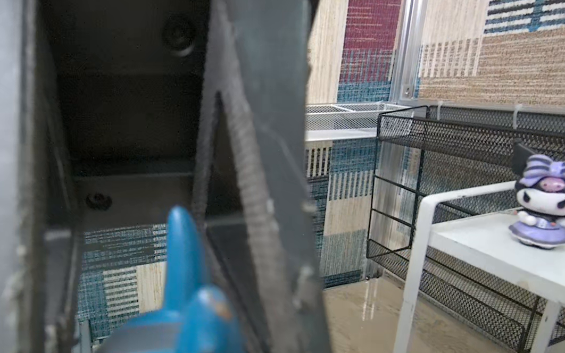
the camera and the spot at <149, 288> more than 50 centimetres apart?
yes

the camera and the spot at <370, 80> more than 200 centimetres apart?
no

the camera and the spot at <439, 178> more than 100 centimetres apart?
no

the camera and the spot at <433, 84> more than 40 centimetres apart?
yes

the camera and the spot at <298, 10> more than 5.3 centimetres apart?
yes

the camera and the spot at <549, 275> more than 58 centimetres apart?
no

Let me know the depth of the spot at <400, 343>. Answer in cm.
34.0

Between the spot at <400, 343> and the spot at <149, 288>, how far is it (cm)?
55.2

